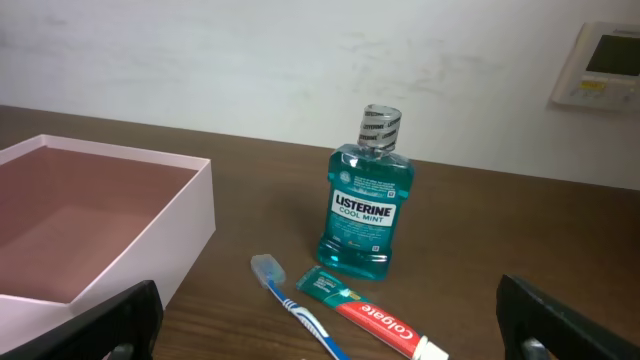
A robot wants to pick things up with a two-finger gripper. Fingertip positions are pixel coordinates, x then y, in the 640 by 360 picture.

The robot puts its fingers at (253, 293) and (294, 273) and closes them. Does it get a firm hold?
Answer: Yes

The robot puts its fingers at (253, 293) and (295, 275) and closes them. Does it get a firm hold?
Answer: Yes

